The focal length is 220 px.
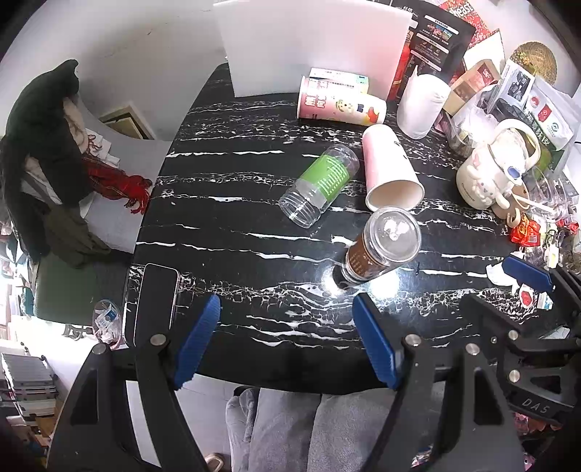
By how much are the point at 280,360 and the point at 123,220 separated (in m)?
0.762

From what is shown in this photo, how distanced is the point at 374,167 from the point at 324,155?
2.95 inches

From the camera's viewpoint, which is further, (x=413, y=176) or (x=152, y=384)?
(x=413, y=176)

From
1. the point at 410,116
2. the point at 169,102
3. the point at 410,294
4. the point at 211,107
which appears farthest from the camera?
the point at 169,102

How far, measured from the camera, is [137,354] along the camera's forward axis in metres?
0.062

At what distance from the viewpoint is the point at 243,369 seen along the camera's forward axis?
0.266 metres

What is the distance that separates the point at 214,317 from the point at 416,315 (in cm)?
29.4

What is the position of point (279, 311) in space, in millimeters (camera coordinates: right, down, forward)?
(-10, 107, 292)

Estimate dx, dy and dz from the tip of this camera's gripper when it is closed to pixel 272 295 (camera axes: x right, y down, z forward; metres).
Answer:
(-0.019, 0.052, 0.169)

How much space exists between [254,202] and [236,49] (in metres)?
0.332

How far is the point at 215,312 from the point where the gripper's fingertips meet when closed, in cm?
4.4

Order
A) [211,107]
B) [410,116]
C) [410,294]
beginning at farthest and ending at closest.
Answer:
1. [211,107]
2. [410,116]
3. [410,294]

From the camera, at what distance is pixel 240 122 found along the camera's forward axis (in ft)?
1.368

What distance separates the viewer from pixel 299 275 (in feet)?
1.008

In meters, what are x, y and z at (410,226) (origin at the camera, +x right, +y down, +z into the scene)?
(0.122, -0.006, 0.196)

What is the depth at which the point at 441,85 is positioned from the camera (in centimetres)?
27.1

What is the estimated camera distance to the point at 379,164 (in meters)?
0.283

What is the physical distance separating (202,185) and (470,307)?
51.4cm

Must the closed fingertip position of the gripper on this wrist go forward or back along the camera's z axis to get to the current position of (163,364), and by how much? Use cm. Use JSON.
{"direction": "back", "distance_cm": 6.7}

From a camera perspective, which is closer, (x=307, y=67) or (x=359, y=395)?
(x=359, y=395)

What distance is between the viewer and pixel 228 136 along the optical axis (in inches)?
15.93

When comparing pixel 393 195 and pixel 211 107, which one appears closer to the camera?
pixel 393 195

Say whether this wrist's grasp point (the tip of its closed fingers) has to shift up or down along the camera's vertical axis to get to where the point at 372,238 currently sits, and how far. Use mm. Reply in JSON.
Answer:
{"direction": "up", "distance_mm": 29}

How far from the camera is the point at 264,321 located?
11.34 inches

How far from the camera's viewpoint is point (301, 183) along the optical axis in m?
0.292

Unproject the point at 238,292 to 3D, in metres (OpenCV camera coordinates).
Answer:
(-0.069, 0.085, 0.303)

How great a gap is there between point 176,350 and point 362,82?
482mm
